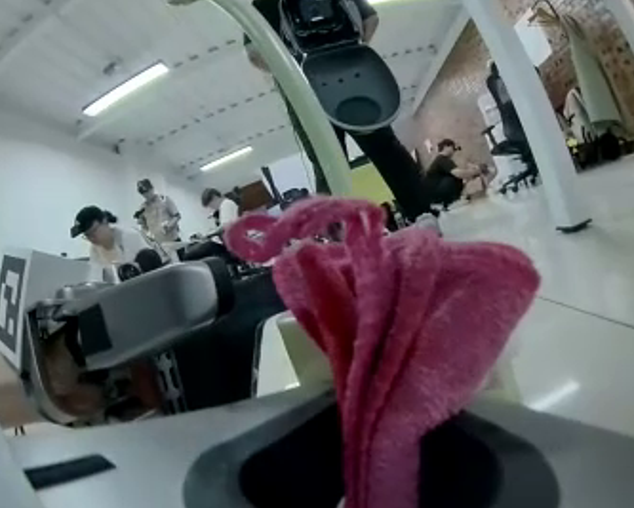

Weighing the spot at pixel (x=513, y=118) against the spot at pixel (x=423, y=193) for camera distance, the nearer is the spot at pixel (x=423, y=193).
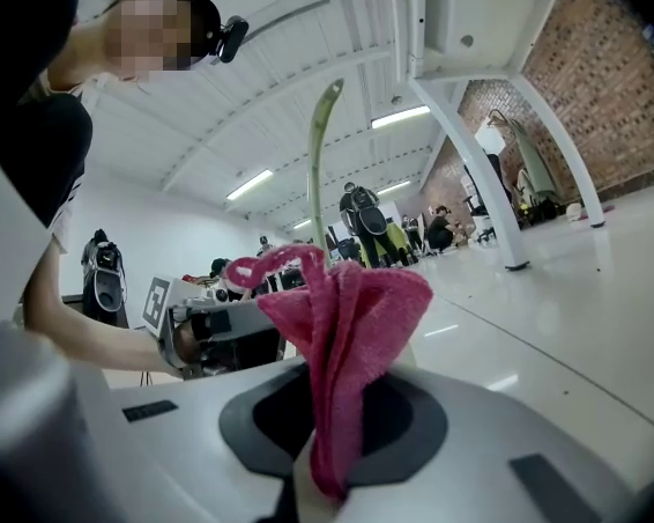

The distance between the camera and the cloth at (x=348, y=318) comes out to 0.07 m.
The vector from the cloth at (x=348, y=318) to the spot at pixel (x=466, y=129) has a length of 0.63 m.
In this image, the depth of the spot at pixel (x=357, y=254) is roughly 4.76 m.
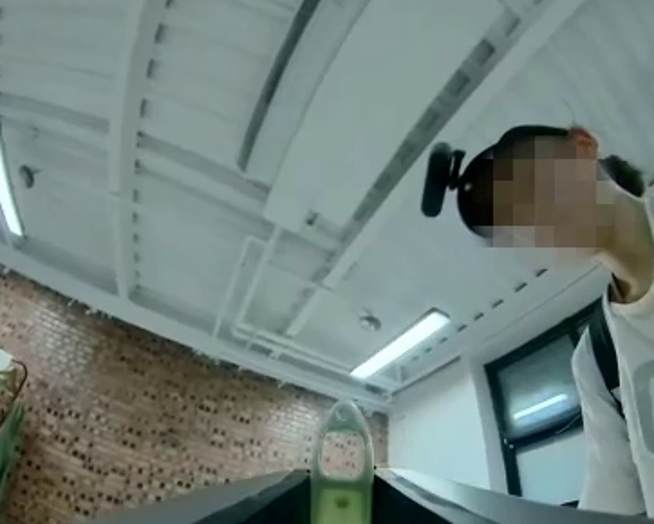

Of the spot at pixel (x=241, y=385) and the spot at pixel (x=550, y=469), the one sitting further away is the spot at pixel (x=241, y=385).
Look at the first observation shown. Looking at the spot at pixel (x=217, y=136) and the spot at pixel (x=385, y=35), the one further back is the spot at pixel (x=217, y=136).
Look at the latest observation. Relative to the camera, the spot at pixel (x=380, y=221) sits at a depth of 1.84 m.
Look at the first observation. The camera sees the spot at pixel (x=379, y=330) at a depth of 0.07 m.
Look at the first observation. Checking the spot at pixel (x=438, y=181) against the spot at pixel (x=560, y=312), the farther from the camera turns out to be the spot at pixel (x=438, y=181).
